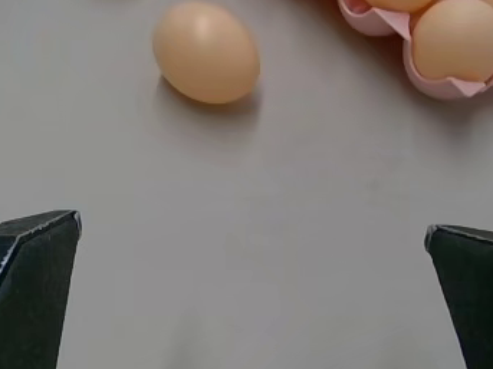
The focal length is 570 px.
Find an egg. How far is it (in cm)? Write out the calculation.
Pixel: (204, 49)
Edges: (166, 13), (246, 93)
Span in the image = √((246 − 166)² + (93 − 13)²) = 113 px
Physical span ≈ 4.7 cm
Depth = focal length × physical span / span in the image = 570 × 4.7 / 113 = 23.7 cm
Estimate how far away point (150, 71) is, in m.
0.259
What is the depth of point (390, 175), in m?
0.236
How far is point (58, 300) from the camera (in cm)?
9.0
